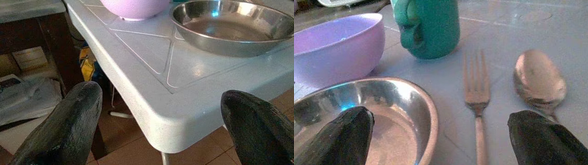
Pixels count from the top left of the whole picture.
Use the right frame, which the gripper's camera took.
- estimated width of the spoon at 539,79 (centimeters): 4.8
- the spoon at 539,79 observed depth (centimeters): 16.8
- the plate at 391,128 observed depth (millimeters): 174
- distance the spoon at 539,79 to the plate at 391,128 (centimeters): 12.7
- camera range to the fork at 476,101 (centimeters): 18.2
